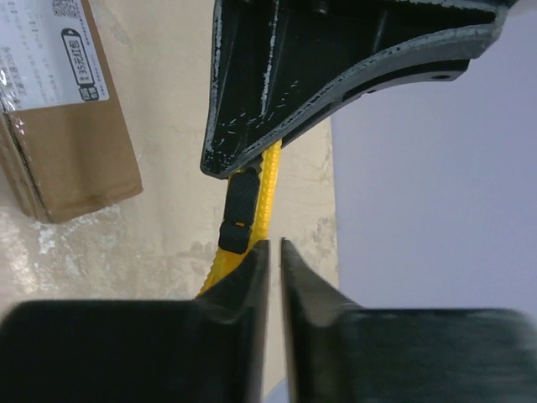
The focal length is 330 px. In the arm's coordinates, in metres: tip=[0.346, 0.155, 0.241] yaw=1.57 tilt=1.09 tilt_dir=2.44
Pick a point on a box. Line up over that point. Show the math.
Box: pixel (68, 159)
Going straight down, the gripper lands at: (263, 244)
Error right in the picture ≈ -0.030 m
Error up in the picture ≈ 0.041 m
Picture right, in the arm's axes = (cos(yaw), sin(yaw)) = (cos(1.57), sin(1.57)) = (0.001, 1.000)
Picture up, in the arm's axes = (-sin(yaw), cos(yaw)) = (-1.000, 0.001)
Move = error right × picture right + error up × picture up = -0.030 × (0.001, 1.000) + 0.041 × (-1.000, 0.001) = (-0.041, -0.030) m
Goal = tip + move = (0.346, 0.155) + (-0.041, -0.030) = (0.305, 0.125) m
Distance to move = √((-0.041)² + (-0.030)²) = 0.051 m
Lined up before moving (within 0.02 m)? 0.051 ≥ 0.02, so no
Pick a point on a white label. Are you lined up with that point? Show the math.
White label: pixel (49, 62)
Going straight down, the gripper lands at: (263, 244)
Error right in the picture ≈ -0.037 m
Error up in the picture ≈ 0.099 m
Picture right, in the arm's axes = (cos(yaw), sin(yaw)) = (cos(1.57), sin(1.57)) = (0.001, 1.000)
Picture up, in the arm's axes = (-sin(yaw), cos(yaw)) = (-1.000, 0.001)
Move = error right × picture right + error up × picture up = -0.037 × (0.001, 1.000) + 0.099 × (-1.000, 0.001) = (-0.099, -0.037) m
Goal = tip + move = (0.346, 0.155) + (-0.099, -0.037) = (0.247, 0.118) m
Distance to move = √((-0.099)² + (-0.037)²) = 0.106 m
Lined up (within 0.02 m)? 0.106 ≥ 0.02, so no
